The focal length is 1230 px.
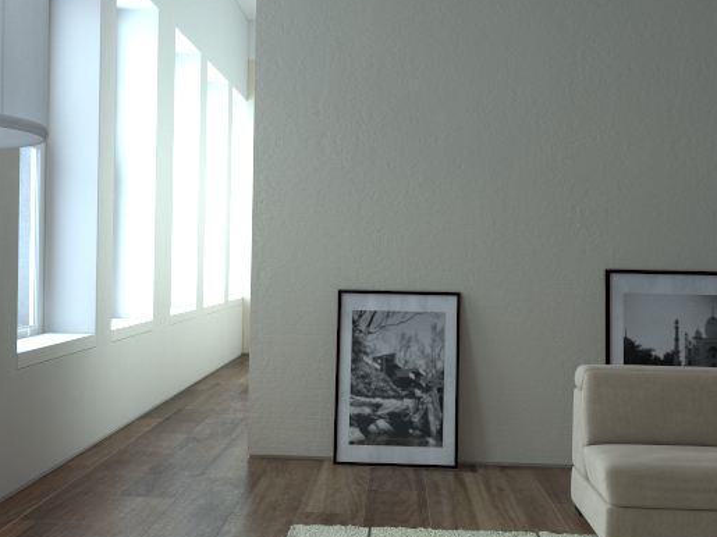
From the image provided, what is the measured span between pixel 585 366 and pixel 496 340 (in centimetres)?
140

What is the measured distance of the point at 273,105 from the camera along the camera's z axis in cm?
712

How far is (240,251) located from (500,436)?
7941 mm

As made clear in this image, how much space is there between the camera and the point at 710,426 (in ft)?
17.7

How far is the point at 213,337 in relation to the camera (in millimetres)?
12325

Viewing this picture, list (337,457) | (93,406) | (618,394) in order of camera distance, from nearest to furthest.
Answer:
(618,394), (337,457), (93,406)

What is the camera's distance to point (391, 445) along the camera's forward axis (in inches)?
274

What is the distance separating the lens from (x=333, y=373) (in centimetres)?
712

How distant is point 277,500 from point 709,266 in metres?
2.86

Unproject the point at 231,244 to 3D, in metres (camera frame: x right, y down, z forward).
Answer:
(-1.51, -0.29, 14.64)

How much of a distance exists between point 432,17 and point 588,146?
115cm

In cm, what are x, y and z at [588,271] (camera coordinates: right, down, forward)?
(130, 2, 708)

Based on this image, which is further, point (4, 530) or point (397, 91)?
point (397, 91)

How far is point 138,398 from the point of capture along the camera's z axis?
8.73m

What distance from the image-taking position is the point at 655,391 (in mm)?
5474

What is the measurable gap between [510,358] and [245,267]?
7.87 m

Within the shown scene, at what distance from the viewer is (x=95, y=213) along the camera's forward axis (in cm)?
745

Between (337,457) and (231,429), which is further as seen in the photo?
(231,429)

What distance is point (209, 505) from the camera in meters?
5.72

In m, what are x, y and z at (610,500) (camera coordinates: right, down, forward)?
(0.99, 0.91, 4.90)

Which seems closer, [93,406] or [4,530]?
[4,530]

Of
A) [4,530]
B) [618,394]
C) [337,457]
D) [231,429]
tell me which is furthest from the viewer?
[231,429]

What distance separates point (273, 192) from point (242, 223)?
24.8 ft
